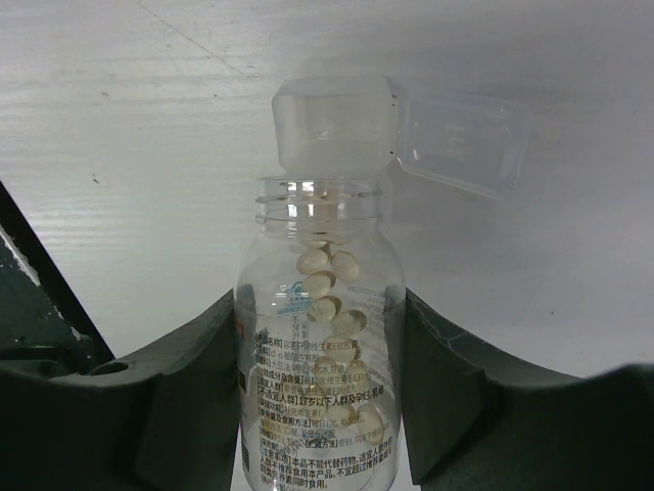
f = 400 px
In terms of distance to the camera, which is greater: the spot at (278, 134) or the spot at (463, 376)?
Answer:
the spot at (278, 134)
What's the depth of the spot at (588, 323) in this frame?
Answer:
205 millimeters
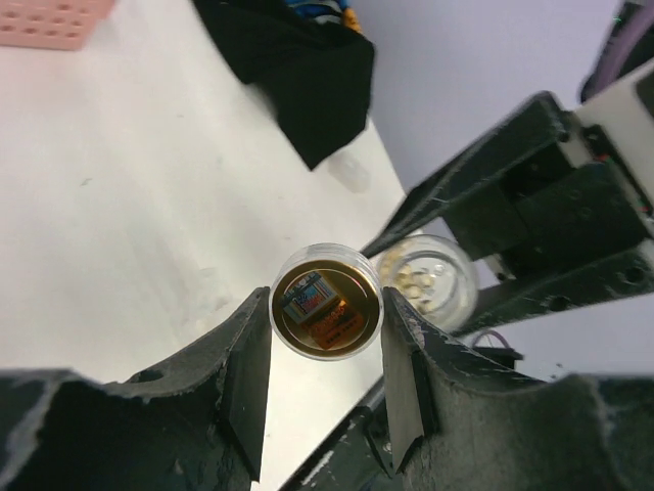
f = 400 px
In terms of distance to the camera, which is greater: the spot at (587, 326) or the spot at (501, 147)?
Answer:
the spot at (587, 326)
What's the depth of the spot at (610, 268) in this frame?
Answer:
171 millimeters
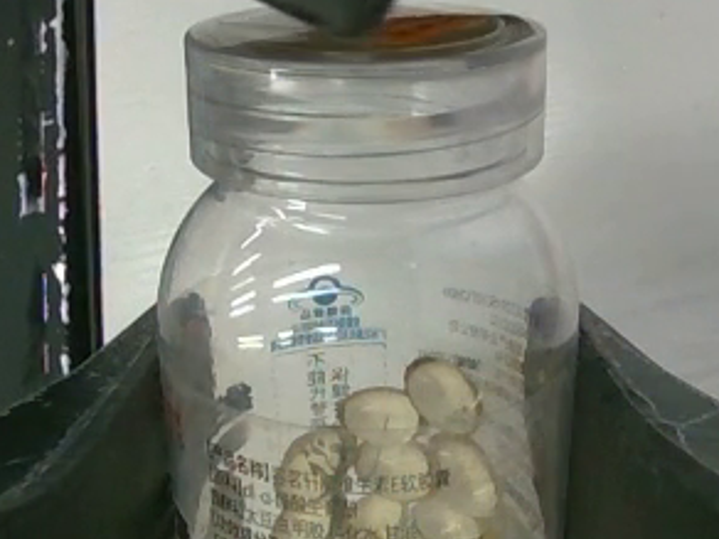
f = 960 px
What's the depth of the spot at (582, 166) in this frame?
Answer:
336 millimeters
